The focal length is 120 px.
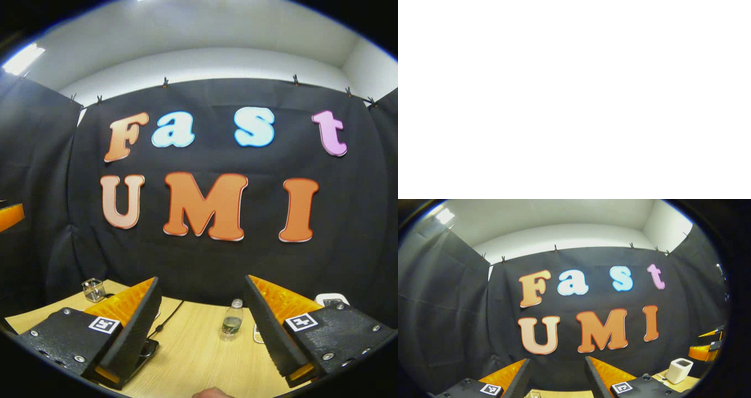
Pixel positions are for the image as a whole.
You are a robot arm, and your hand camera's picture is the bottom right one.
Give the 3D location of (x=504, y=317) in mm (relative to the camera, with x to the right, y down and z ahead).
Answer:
(-409, 122, 571)

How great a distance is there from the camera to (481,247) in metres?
1.089

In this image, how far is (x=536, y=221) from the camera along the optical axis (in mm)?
1094

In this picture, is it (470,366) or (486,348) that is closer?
(470,366)

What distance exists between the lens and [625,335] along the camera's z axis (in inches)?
21.70

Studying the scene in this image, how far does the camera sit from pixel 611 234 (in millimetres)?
1163

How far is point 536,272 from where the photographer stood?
0.613m

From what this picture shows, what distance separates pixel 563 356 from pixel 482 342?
20.63 inches

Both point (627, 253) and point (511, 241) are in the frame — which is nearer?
point (627, 253)

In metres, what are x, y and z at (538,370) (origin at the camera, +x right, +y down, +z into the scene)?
(-0.190, 0.474, 0.511)

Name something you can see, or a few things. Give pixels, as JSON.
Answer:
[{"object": "white container", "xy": [679, 370]}, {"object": "wooden table", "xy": [557, 397]}]

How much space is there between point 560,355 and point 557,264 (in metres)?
0.575

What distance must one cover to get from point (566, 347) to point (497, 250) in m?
1.470

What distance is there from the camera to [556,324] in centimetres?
55.5

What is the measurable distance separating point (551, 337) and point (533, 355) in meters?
0.163

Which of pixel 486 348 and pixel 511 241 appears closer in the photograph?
pixel 486 348

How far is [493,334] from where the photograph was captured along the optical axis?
1.812ft

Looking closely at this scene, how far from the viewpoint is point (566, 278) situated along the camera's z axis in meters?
0.602
